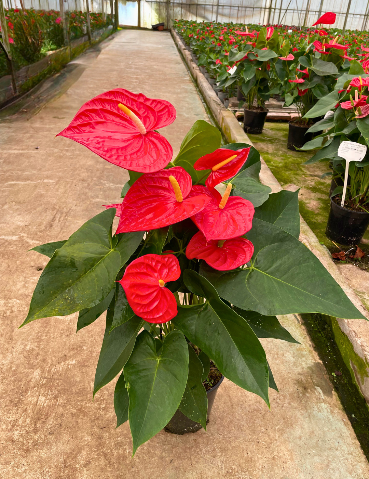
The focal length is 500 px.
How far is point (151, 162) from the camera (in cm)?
59.9
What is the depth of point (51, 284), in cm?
63.1
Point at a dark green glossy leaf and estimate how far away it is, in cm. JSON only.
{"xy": [281, 278], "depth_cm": 66.2}
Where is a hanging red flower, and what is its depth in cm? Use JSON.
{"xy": [124, 129], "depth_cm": 62.7}
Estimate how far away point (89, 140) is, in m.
0.592
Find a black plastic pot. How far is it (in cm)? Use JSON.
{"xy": [186, 422], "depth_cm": 91.2}
